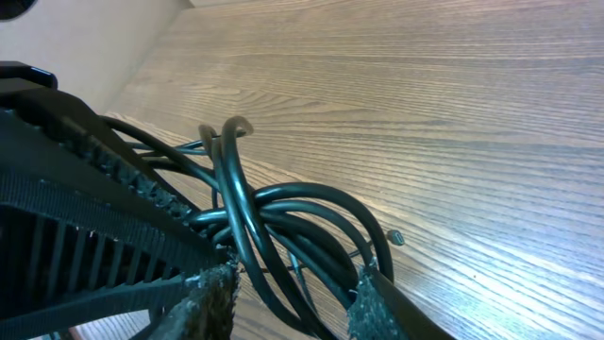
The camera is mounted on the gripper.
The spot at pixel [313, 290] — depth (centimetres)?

about 33.3 centimetres

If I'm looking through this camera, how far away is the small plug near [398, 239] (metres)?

about 0.317 metres

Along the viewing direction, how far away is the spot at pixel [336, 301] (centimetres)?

about 31.8 centimetres

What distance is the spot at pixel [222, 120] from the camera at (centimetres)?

about 55.7 centimetres

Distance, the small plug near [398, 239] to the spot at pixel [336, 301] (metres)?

about 0.092 metres

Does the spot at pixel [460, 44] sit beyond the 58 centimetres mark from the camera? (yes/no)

no

